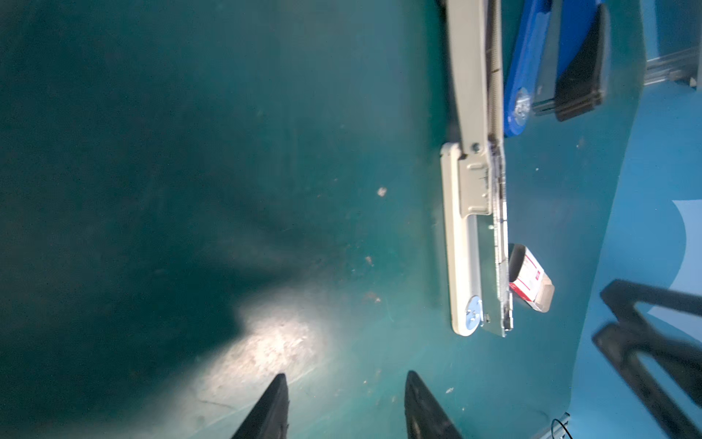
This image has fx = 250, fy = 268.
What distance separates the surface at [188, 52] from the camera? about 0.086 meters
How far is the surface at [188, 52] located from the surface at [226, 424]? about 0.142 meters
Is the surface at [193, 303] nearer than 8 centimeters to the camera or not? no
